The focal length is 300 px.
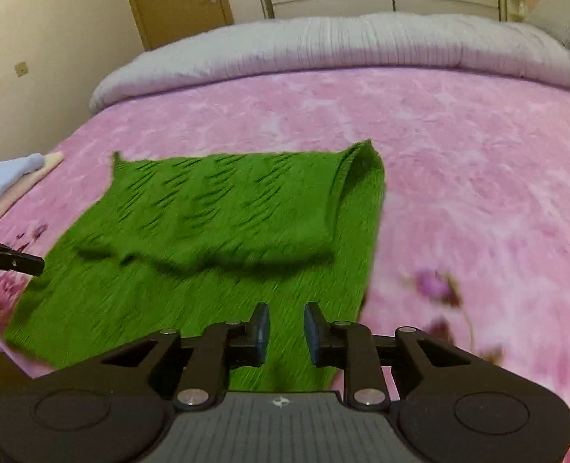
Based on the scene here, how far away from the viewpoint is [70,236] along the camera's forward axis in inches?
13.45

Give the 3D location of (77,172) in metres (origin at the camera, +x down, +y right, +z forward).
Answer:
(-0.153, -0.514, 0.600)

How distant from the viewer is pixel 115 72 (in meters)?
1.084

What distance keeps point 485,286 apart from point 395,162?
0.214m

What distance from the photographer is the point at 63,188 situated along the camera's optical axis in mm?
542

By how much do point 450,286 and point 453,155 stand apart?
0.774 ft

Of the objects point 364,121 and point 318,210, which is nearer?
point 318,210

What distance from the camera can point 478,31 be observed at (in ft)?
2.007

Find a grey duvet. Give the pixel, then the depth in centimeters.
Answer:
(344,47), 72.3 centimeters

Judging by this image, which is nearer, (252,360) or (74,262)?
(252,360)

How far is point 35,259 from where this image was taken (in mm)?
272

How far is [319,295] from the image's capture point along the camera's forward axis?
0.221m

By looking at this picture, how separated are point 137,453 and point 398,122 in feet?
1.734

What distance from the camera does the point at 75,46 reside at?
1.403 m

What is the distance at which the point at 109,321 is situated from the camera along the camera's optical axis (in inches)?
8.98

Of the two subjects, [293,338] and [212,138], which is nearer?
[293,338]

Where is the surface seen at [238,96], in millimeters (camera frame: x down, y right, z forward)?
(-352, -121, 714)

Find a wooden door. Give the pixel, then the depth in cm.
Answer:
[177, 4], 174.8 cm

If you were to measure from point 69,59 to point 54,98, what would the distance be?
1.018 feet
